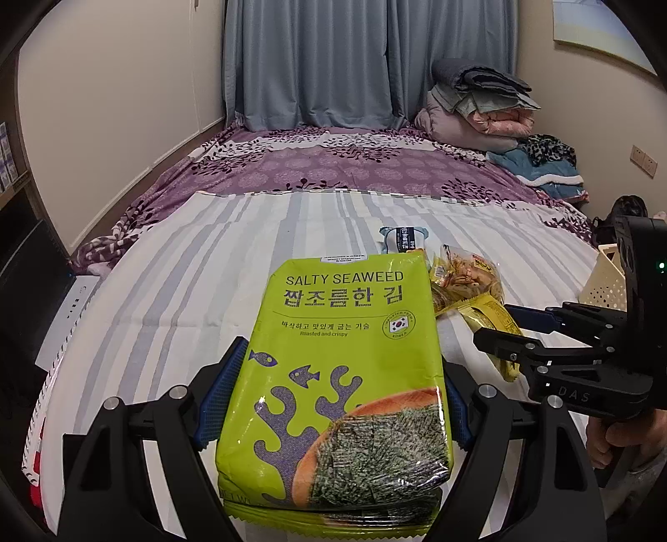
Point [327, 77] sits 110.8 centimeters from the camera.
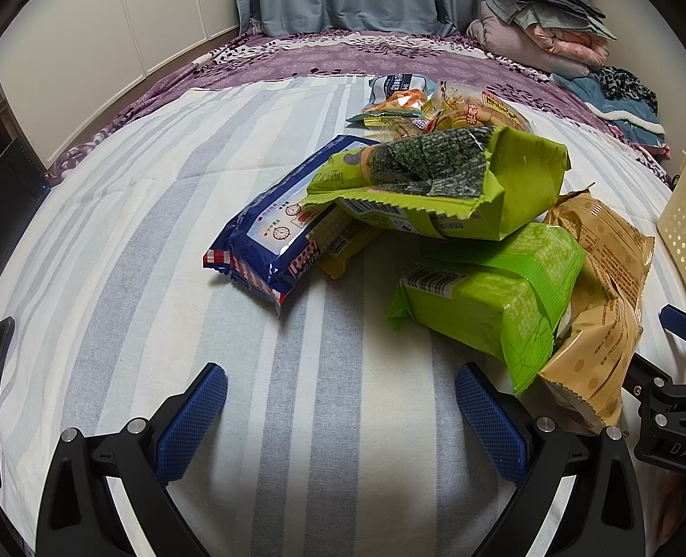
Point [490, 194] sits 6.6 centimeters from the camera.
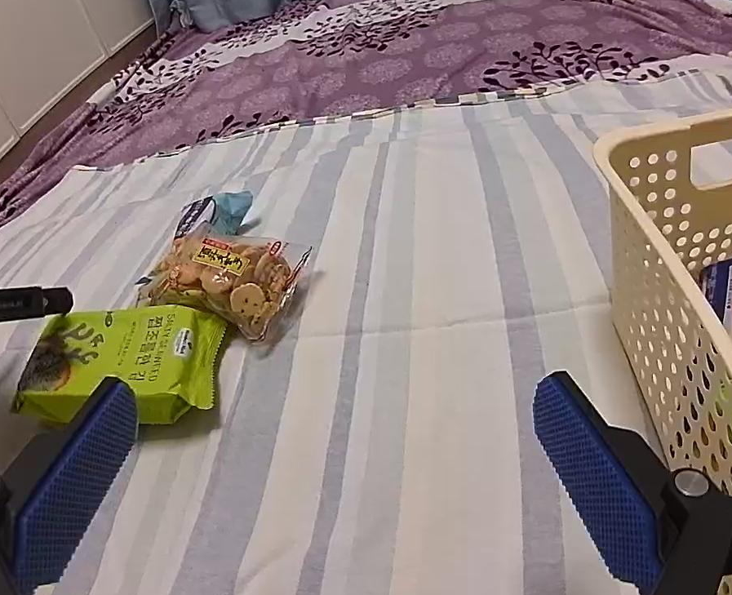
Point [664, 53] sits 65.2 centimeters from the camera.
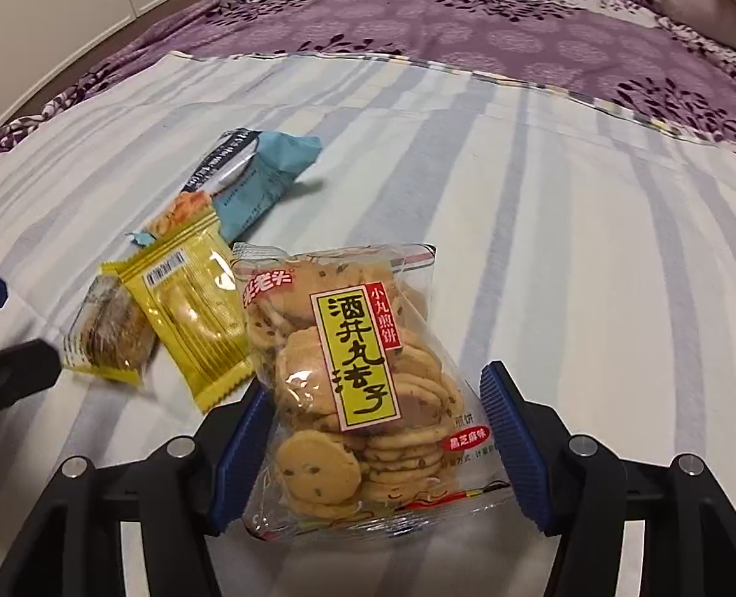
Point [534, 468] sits 7.0 centimeters from the camera.
